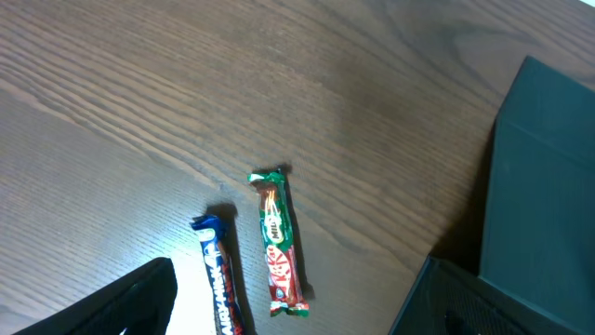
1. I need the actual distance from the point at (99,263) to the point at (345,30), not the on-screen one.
13.7 inches
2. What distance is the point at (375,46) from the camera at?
12.5 inches
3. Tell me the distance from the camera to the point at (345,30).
12.5 inches
